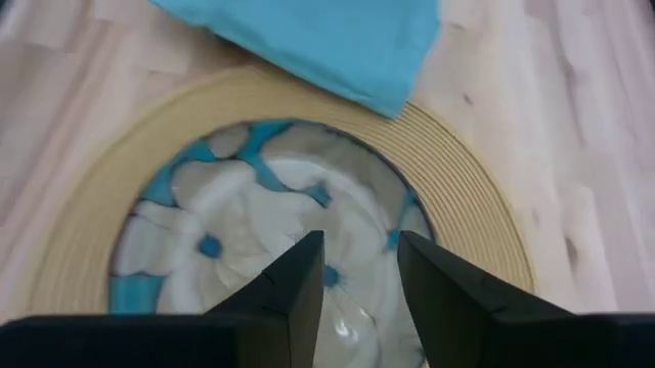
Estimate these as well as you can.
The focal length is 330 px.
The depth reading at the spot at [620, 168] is 35.5 cm.
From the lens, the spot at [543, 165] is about 33.0 cm away.
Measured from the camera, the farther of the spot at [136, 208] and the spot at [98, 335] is the spot at [136, 208].
